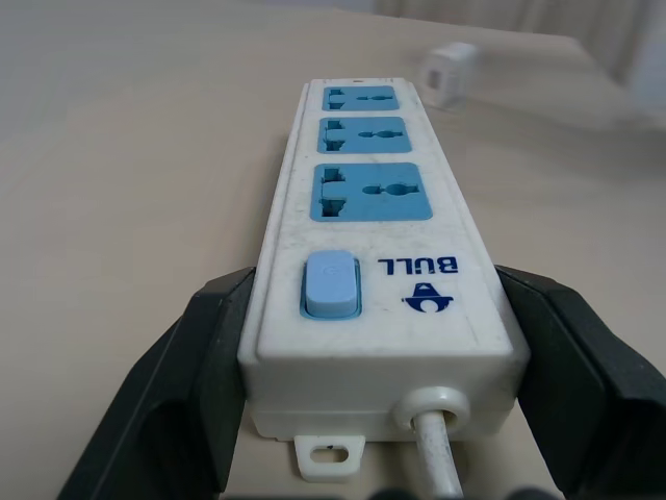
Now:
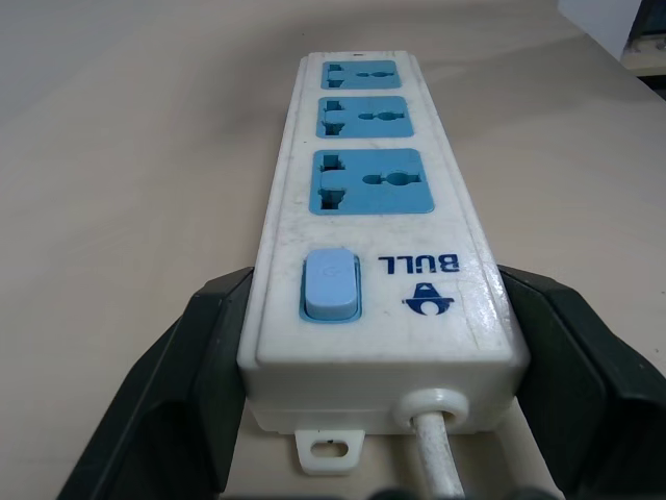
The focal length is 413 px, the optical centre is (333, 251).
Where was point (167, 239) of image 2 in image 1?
[248, 229]
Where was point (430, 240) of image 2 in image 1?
moved
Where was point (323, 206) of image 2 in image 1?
moved
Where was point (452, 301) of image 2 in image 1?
moved
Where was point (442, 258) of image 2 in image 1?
moved
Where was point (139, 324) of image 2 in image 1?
hidden
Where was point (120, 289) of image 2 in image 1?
[201, 262]
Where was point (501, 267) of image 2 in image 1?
on the gripper
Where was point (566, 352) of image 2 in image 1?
on the gripper
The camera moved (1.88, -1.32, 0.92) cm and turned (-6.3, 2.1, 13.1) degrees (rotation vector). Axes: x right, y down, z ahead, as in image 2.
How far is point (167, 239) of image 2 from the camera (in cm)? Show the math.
Match in image 1: (248, 229)
Lens distortion: small
Without the rotation = (248, 229) rotated by (6.3, -2.1, -13.1) degrees = (223, 205)
Parallax in x = 223 - 167 = 56 px
Pixels from centre = 223 - 333 = -110 px
Depth = (focal length * move right - pixels from centre * move ahead) / parallax = (413 * 1.88 - (-110) * 0.92) / 56 = (776.44 - (-101.2)) / 56 = 877.64 / 56 = 15.7 cm
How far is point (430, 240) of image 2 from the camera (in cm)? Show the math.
Match in image 1: it moved, so can't triangulate
Depth by eye ~ 9.7 cm
